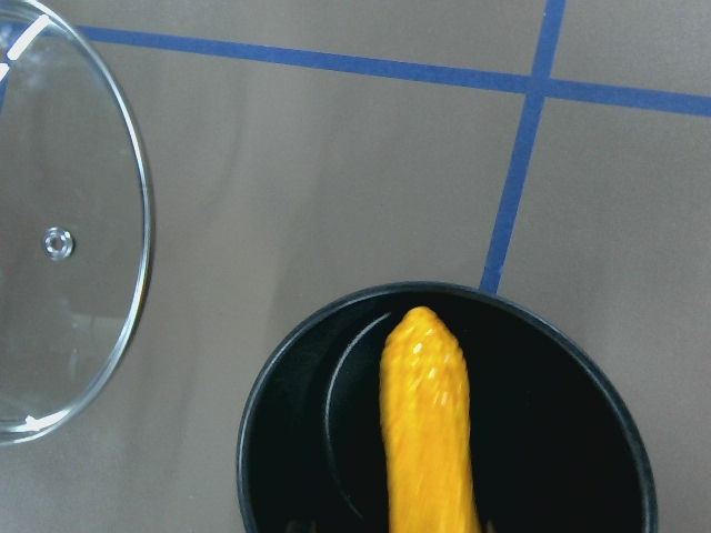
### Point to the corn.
429,422

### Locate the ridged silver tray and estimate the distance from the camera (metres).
I can't tell, because I don't see any ridged silver tray.

